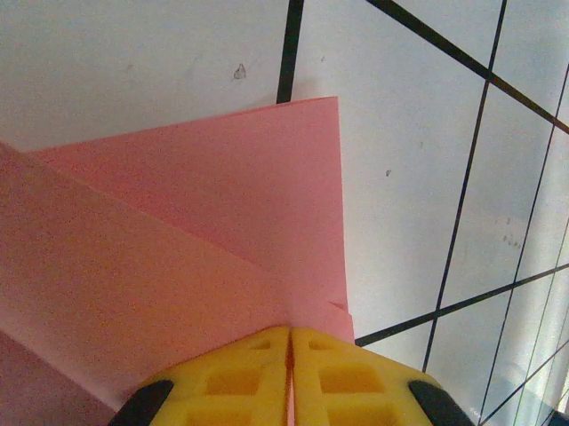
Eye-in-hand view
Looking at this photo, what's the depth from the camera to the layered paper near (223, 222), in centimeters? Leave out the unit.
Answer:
7.2
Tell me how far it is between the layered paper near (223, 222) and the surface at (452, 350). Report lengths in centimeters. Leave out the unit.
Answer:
15.4
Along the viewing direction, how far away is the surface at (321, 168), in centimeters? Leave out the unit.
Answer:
8.6
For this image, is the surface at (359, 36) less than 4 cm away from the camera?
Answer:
No
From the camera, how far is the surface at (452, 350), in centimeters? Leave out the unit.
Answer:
17.3
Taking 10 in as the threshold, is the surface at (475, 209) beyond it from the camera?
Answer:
No
